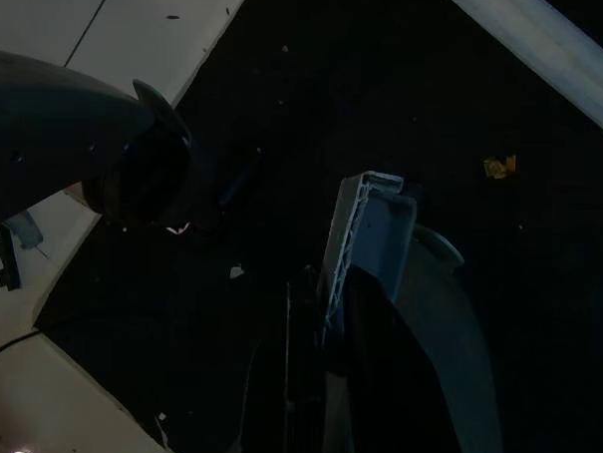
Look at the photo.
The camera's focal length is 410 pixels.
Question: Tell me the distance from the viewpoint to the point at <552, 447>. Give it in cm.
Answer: 60.6 centimetres

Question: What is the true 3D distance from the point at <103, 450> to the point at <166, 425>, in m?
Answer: 0.171 metres

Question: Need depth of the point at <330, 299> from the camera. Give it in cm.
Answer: 9.3 centimetres

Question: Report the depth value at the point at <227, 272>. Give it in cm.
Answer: 67.0 centimetres

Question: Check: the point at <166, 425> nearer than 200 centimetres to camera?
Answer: Yep

